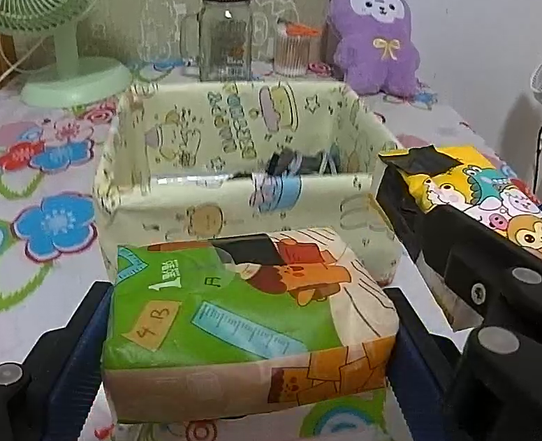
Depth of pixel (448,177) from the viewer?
15cm
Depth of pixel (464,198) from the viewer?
14cm
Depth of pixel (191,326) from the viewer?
9cm
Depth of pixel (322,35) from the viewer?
69cm
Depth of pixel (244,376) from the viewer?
9cm
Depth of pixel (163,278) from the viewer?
11cm
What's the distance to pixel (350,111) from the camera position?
34cm
